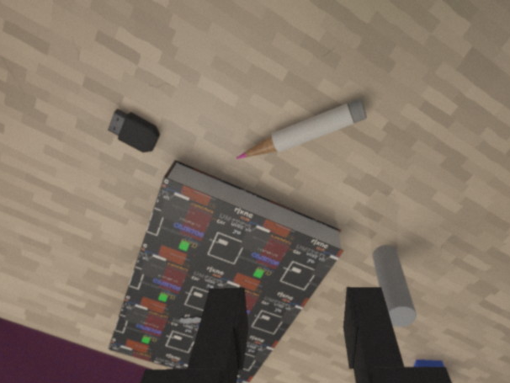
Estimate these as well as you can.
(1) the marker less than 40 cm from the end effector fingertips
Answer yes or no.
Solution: yes
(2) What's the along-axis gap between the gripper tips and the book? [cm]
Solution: about 18.5 cm
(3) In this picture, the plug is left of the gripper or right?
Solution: left
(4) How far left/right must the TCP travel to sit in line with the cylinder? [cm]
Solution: right by 8.7 cm
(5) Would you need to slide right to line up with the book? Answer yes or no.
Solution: no
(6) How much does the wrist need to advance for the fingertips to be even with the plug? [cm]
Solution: about 20.4 cm
